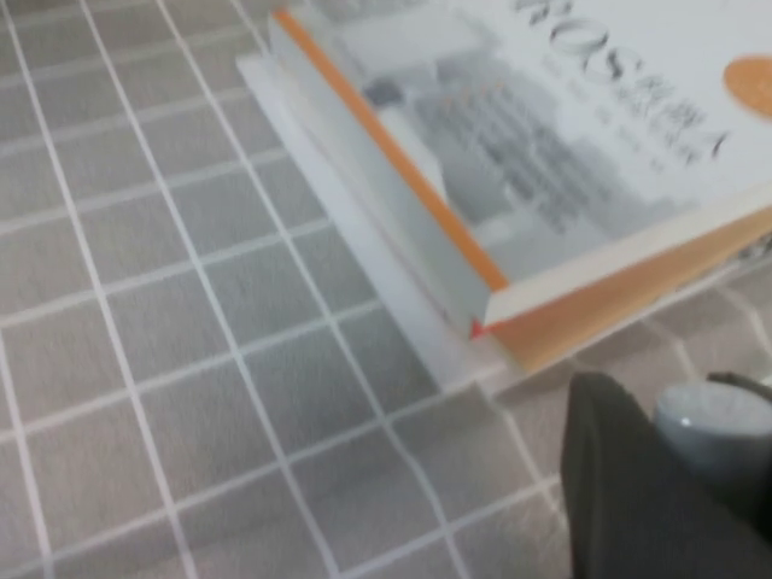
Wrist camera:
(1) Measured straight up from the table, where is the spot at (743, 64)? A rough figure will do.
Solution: 4 centimeters
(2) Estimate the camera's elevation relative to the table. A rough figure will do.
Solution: 24 centimeters
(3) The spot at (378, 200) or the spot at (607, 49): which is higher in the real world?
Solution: the spot at (607, 49)
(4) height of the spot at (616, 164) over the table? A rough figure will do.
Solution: 4 centimeters
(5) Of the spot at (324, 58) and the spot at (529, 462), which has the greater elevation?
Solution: the spot at (324, 58)
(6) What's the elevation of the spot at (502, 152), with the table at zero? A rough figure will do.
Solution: 4 centimeters
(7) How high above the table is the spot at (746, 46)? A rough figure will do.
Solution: 4 centimeters
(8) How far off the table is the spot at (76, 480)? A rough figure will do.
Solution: 0 centimeters
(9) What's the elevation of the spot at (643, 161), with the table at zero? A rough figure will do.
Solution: 4 centimeters
